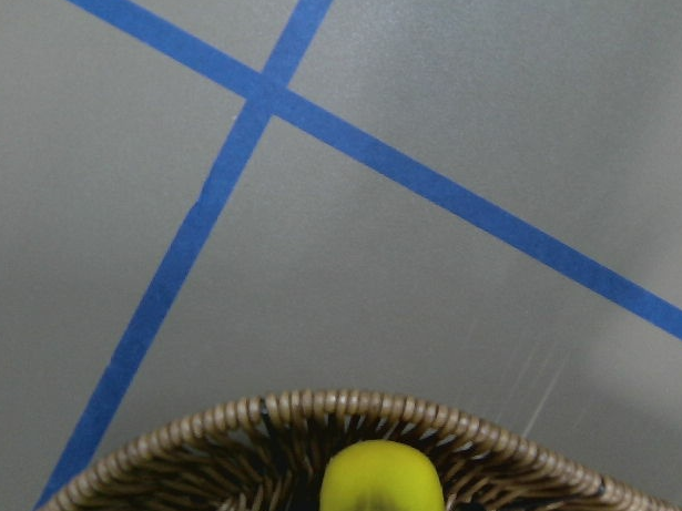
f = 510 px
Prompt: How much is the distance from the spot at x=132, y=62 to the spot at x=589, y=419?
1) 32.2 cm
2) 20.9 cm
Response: 2

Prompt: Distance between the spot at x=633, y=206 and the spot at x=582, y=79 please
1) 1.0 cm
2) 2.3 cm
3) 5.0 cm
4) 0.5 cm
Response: 3

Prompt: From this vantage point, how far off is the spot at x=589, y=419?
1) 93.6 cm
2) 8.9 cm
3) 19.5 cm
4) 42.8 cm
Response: 3

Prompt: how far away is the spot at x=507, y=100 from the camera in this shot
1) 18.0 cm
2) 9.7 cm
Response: 1

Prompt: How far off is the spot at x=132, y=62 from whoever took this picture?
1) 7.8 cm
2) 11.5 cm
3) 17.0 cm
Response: 3

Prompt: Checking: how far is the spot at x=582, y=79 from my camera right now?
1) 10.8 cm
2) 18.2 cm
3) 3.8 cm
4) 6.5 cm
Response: 2

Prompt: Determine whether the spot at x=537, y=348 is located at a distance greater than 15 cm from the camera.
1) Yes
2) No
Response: 1

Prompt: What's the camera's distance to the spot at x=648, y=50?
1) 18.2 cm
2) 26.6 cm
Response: 1

